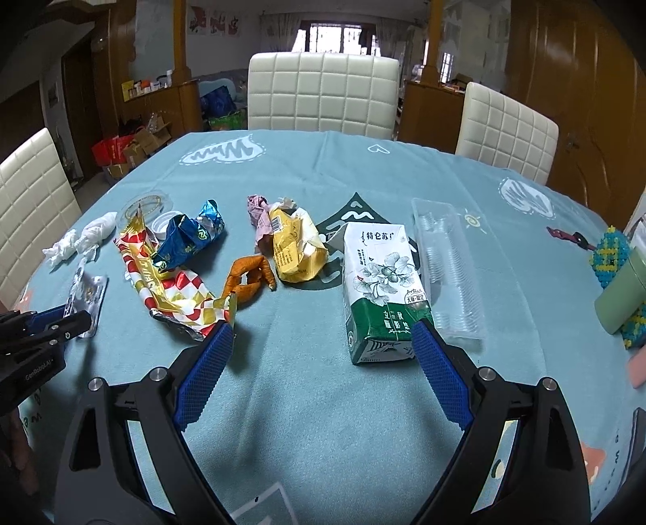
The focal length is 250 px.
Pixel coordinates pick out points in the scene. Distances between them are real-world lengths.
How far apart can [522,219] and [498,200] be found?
0.183ft

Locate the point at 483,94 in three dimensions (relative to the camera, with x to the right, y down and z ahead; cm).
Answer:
(44.4, -45.5, 46.6)

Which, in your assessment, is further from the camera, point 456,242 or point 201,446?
point 456,242

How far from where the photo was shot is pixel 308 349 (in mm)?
161

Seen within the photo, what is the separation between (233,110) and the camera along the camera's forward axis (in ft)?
7.430

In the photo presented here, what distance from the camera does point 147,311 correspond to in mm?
168

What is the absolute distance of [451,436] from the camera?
11.4 cm

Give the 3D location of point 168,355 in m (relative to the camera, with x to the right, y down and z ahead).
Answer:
(-0.110, 0.069, 0.145)

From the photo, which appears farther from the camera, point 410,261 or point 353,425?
point 410,261

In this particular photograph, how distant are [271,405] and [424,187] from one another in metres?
0.333

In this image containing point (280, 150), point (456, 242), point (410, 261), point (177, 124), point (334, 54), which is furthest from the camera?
point (177, 124)

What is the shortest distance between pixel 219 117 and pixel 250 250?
2624mm

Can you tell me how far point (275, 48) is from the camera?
4.013 metres

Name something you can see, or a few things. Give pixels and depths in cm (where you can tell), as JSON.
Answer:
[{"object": "boxy green-and-white carton", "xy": [380, 279], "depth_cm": 16.2}, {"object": "ridged clear plastic tray", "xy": [448, 267]}]

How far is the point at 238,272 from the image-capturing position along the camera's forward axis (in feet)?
0.570

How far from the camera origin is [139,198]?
293 millimetres

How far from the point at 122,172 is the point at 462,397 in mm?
2694

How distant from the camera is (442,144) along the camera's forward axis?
1592 mm
